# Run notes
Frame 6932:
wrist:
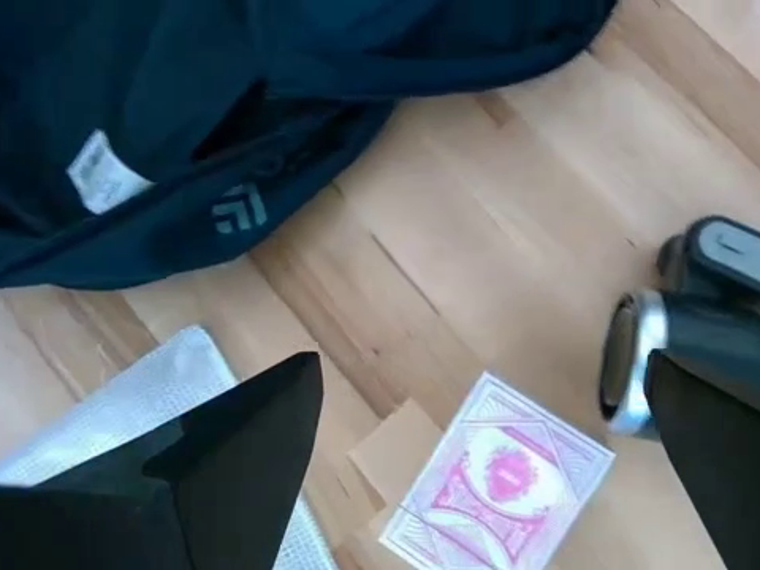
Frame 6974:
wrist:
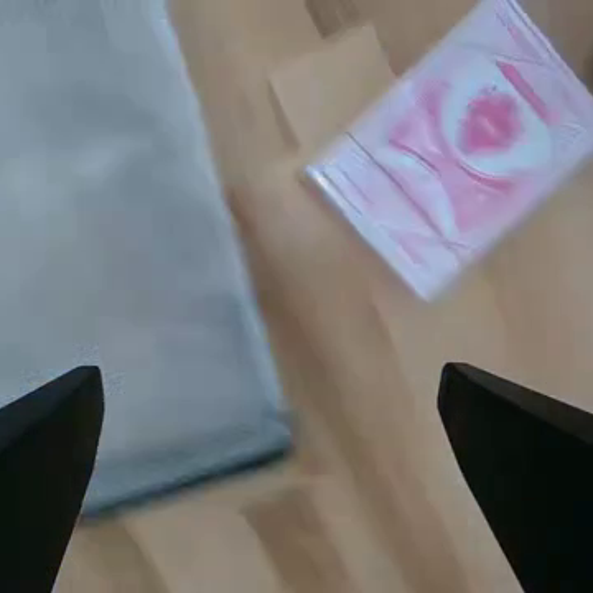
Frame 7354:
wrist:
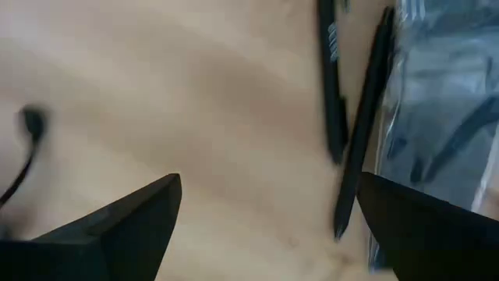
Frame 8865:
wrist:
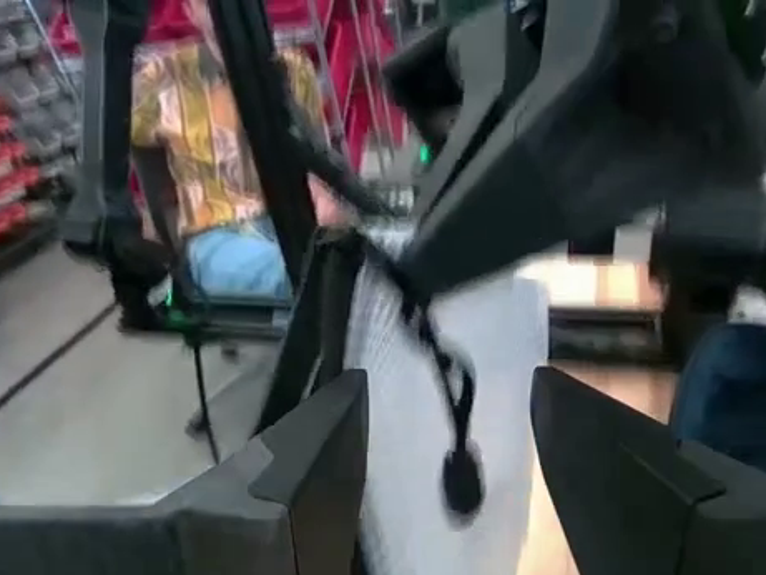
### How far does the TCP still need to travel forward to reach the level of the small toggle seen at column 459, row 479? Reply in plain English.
Approximately 1.7cm.

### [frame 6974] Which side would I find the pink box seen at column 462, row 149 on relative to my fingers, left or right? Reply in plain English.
Should be right.

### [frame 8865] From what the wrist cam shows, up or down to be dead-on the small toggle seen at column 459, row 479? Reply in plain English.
Shift down, then it points at the small toggle seen at column 459, row 479.

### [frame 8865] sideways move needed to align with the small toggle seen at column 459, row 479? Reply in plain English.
0.4cm to the right to line up with the small toggle seen at column 459, row 479.

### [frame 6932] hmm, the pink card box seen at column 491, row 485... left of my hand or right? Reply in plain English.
From what I can see, right.

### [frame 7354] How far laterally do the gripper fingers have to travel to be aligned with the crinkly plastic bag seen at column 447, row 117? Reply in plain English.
10.9cm to the right.

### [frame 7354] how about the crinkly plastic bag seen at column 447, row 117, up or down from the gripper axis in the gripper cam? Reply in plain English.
Up.

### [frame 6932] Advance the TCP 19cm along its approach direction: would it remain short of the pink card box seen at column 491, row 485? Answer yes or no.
no

